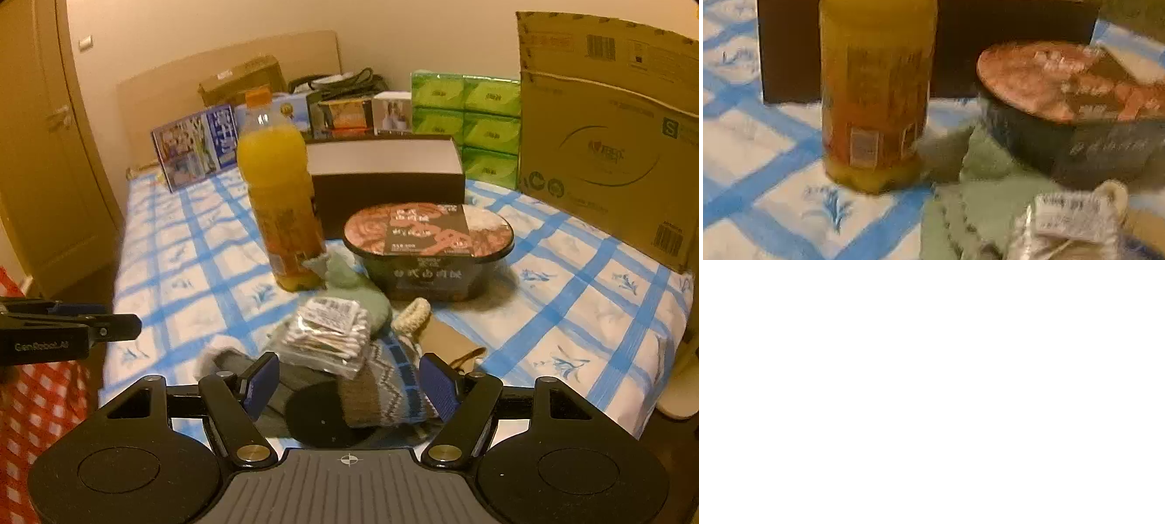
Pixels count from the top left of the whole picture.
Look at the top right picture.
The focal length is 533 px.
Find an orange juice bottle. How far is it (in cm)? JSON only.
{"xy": [876, 15], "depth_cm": 34.0}
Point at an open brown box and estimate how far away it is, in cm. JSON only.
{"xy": [1003, 20], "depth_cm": 48.8}
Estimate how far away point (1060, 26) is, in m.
0.499
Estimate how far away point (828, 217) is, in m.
0.406
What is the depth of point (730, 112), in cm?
50.4
